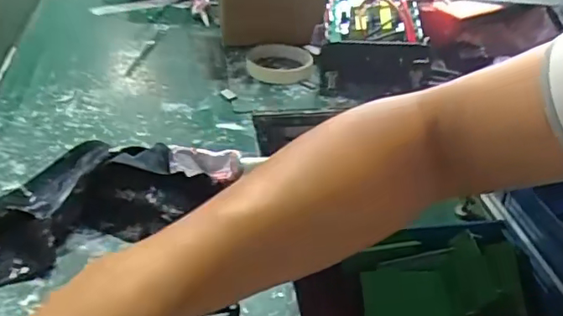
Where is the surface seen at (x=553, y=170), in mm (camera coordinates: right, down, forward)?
(153, 7, 305)

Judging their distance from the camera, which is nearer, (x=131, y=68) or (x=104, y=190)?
(x=104, y=190)

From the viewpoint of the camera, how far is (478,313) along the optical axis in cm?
105.3

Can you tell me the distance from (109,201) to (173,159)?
71 millimetres

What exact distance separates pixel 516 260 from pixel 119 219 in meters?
0.85

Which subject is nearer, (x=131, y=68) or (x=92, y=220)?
(x=92, y=220)

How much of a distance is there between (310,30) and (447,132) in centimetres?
44.6

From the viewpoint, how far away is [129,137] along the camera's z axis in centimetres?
56.2

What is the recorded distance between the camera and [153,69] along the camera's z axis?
2.215 ft

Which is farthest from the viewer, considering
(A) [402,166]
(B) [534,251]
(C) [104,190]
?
(B) [534,251]

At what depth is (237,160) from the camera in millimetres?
478

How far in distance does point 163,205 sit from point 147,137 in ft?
0.47

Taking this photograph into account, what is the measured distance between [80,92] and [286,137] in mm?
239

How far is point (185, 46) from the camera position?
75.7 centimetres

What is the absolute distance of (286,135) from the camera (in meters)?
0.64

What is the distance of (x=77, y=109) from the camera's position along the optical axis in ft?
1.93

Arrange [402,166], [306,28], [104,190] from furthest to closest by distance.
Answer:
[306,28]
[104,190]
[402,166]

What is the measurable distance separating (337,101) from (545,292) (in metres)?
0.69

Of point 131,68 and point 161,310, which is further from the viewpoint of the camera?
point 131,68

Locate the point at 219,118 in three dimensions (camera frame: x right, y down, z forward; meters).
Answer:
(-0.068, -0.044, 0.599)

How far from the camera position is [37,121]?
22.29 inches

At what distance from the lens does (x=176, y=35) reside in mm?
786

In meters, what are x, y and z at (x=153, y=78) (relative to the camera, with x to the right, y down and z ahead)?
(-0.155, -0.097, 0.662)
